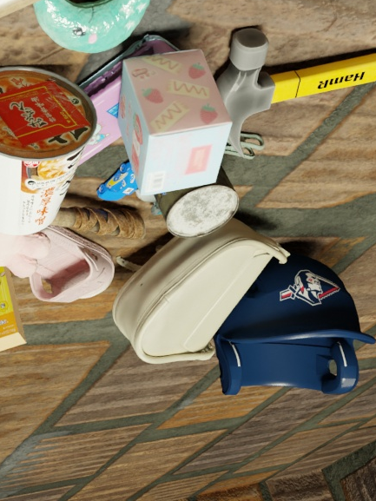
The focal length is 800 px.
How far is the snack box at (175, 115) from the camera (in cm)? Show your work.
Opposite edges: (176, 51), (176, 190)
True span ≈ 13.0 cm
Span in pixels = 190 - 51 = 139 px
Depth = focal length · true span / span in pixels = 800 · 13.0 / 139 = 74.8 cm
